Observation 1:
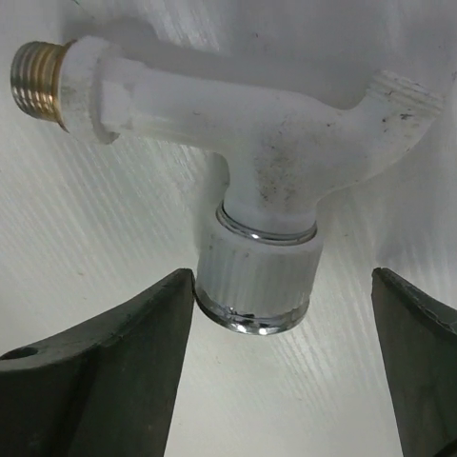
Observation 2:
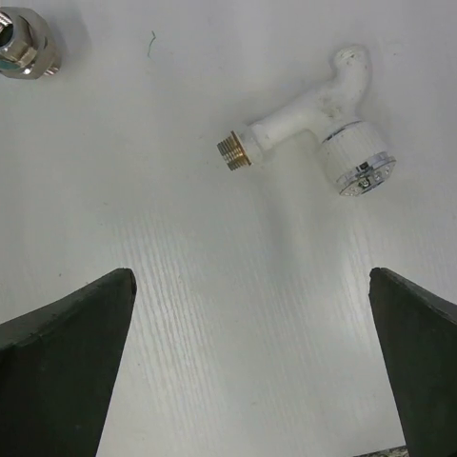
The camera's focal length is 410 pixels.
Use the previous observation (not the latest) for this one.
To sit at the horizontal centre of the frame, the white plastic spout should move left.
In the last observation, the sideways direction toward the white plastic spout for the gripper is right.
